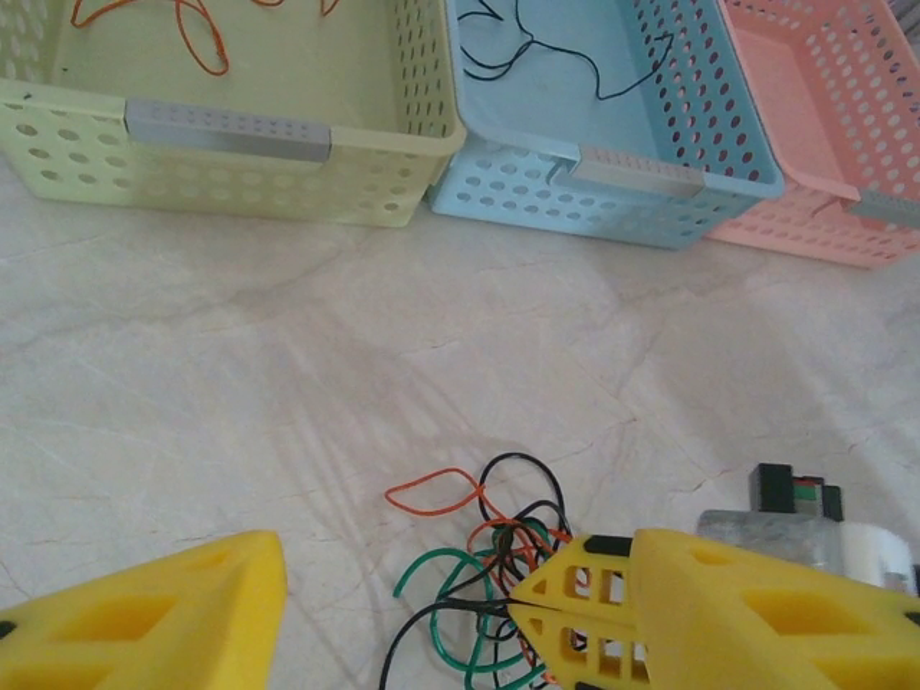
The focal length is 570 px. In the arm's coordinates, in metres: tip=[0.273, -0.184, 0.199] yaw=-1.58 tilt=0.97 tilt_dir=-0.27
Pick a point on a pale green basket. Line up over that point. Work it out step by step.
Pale green basket: at (132, 122)
Where the gripper would land: (313, 605)
Offset right in the picture ~ -0.097 m
Offset up in the picture ~ 0.166 m
Picture right, in the arm's axes = (cos(yaw), sin(yaw)) = (cos(-1.58), sin(-1.58)) = (-0.009, -1.000)
Picture up, in the arm's axes = (-sin(yaw), cos(yaw)) = (1.000, -0.009)
Move = offset right * picture right + offset up * picture up = -0.097 * (-0.009, -1.000) + 0.166 * (1.000, -0.009) = (0.167, 0.096) m
Target = tip + move = (0.273, -0.184) + (0.167, 0.096) = (0.440, -0.088) m
Distance to move = sqrt(0.167**2 + 0.096**2) = 0.193 m
Lined up to begin with (within 0.02 m)? 0.193 >= 0.02, so no
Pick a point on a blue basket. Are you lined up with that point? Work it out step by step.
Blue basket: at (656, 164)
Where the gripper would land: (313, 605)
Offset right in the picture ~ 0.148 m
Offset up in the picture ~ 0.212 m
Picture right, in the arm's axes = (cos(yaw), sin(yaw)) = (cos(-1.58), sin(-1.58)) = (-0.009, -1.000)
Picture up, in the arm's axes = (-sin(yaw), cos(yaw)) = (1.000, -0.009)
Move = offset right * picture right + offset up * picture up = 0.148 * (-0.009, -1.000) + 0.212 * (1.000, -0.009) = (0.211, -0.150) m
Target = tip + move = (0.273, -0.184) + (0.211, -0.150) = (0.484, -0.334) m
Distance to move = sqrt(0.211**2 + (-0.150)**2) = 0.259 m
Lined up (within 0.02 m)? 0.259 >= 0.02, so no
